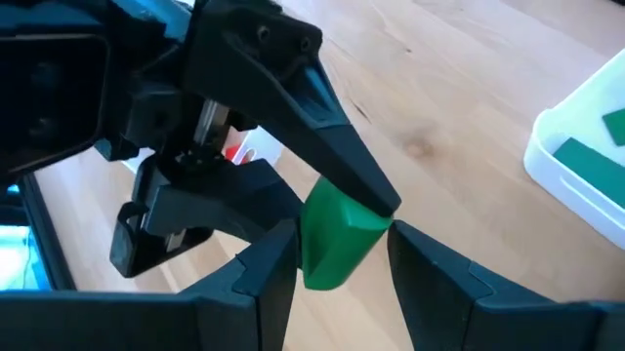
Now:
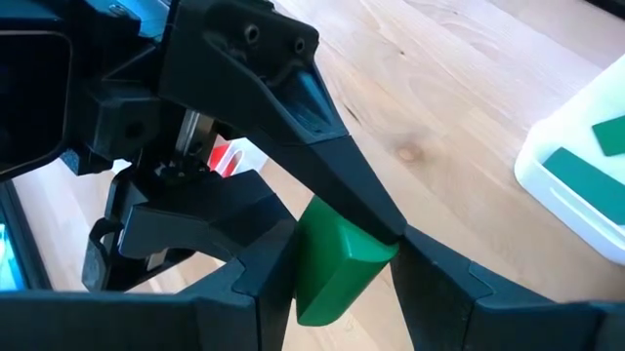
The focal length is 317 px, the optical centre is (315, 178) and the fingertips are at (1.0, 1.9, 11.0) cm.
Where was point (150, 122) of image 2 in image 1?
[173, 113]
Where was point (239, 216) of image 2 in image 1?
[250, 196]
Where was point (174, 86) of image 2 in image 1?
[196, 79]
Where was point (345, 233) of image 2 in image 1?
[345, 205]
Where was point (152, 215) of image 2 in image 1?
[175, 196]
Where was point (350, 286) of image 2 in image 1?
[351, 251]
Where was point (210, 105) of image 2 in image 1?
[228, 96]
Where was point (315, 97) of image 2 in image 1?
[319, 89]
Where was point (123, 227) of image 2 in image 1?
[148, 209]
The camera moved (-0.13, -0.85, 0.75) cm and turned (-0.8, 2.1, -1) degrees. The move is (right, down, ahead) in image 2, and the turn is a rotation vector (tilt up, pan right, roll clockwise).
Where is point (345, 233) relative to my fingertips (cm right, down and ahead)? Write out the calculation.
In image 1: (345, 205)
Lens distortion: small
Without the rotation = (345, 205) rotated by (0.8, -2.1, 1) degrees = (333, 201)
Disparity in y = 201 - 233 = -32 px
Pixels from centre = 201 - 178 = 23 px
Depth = (focal length × move down - pixels from centre × move ahead) / disparity = (317 × (-0.85) - 23 × 0.75) / (-32) = (-269.45 - 17.25) / (-32) = -286.7 / (-32) = 9.0 cm
Right of the camera = (x - centre x) × depth / focal length = (345 - 315) × 9.0 / 317 = 0.9 cm
Down from the camera = (y - centre y) × depth / focal length = (233 - 178) × 9.0 / 317 = 1.6 cm
Offset = (right, down, depth) - fingertips = (0.9, 1.6, 9.0) - (1.0, 1.9, 11.0) = (-0.1, -0.3, -2.0) cm
If I closed now, would that point be between the fingertips? maybe
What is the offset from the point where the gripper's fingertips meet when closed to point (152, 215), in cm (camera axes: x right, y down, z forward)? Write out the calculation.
In image 1: (175, 196)
Lens distortion: small
Without the rotation = (175, 196) rotated by (0.8, -2.1, 1) degrees = (161, 189)
Disparity in y = 189 - 215 = -26 px
Pixels from centre = 189 - 178 = 11 px
Depth = (focal length × move down - pixels from centre × move ahead) / disparity = (317 × (-0.85) - 11 × 0.75) / (-26) = (-269.45 - 8.25) / (-26) = -277.7 / (-26) = 10.7 cm
Right of the camera = (x - centre x) × depth / focal length = (152 - 315) × 10.7 / 317 = -5.5 cm
Down from the camera = (y - centre y) × depth / focal length = (215 - 178) × 10.7 / 317 = 1.2 cm
Offset = (right, down, depth) - fingertips = (-5.5, 1.2, 10.7) - (1.0, 1.9, 11.0) = (-6.5, -0.7, -0.3) cm
If I closed now, would that point be between the fingertips? no
